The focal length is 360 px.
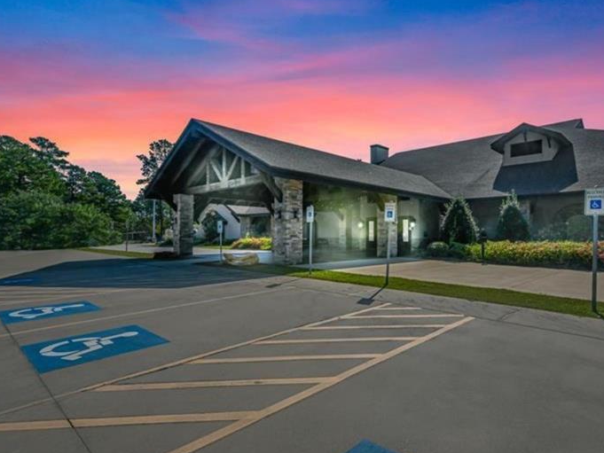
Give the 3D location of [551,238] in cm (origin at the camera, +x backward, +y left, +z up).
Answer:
(-1914, -1448, -73)

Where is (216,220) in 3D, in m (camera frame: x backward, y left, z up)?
(-42.97, 9.46, 0.62)

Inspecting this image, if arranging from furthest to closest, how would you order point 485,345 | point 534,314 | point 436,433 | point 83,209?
1. point 83,209
2. point 534,314
3. point 485,345
4. point 436,433

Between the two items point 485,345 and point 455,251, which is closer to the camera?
point 485,345

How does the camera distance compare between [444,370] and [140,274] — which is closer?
[444,370]

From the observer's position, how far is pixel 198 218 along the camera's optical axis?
42.4 metres

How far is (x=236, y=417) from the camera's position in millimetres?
3549

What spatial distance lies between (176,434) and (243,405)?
690mm

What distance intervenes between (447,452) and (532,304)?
20.8ft

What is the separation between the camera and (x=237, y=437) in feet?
10.5

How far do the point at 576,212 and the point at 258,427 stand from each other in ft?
77.1

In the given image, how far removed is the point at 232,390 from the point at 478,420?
104 inches

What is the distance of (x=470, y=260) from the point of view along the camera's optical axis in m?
17.9

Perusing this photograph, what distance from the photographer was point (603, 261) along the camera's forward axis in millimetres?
13598

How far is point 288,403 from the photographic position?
3753mm

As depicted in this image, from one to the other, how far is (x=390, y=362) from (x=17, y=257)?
27623 millimetres

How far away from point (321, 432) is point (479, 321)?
474cm

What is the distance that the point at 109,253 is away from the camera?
88.4ft

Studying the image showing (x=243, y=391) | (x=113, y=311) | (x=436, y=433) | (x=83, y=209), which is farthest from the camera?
(x=83, y=209)

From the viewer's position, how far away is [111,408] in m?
3.89

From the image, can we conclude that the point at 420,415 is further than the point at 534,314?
No

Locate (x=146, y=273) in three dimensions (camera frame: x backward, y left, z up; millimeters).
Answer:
(-15117, 6029, -1907)

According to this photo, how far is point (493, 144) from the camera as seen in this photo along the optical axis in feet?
82.1
